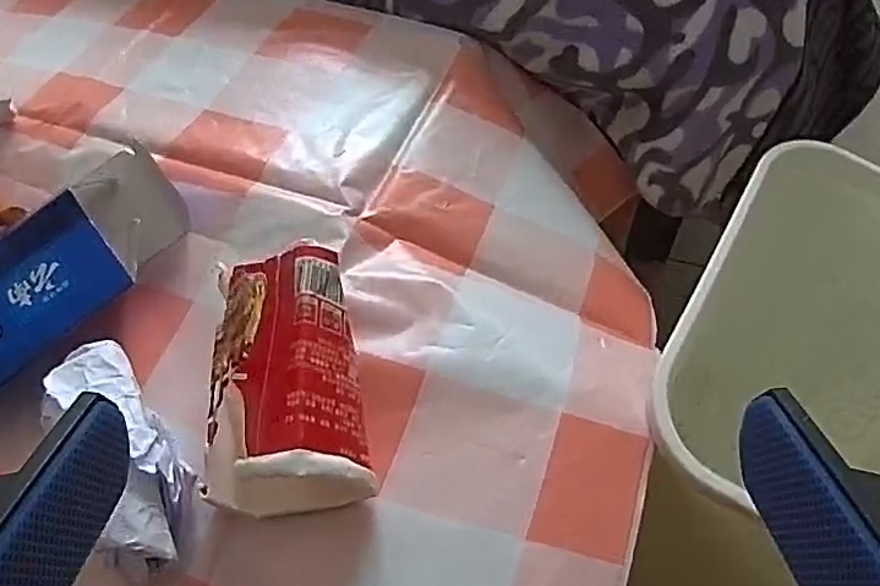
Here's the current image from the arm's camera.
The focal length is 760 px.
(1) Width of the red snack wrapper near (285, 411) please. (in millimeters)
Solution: approximately 52 mm
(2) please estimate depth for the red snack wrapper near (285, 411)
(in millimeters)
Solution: approximately 243 mm
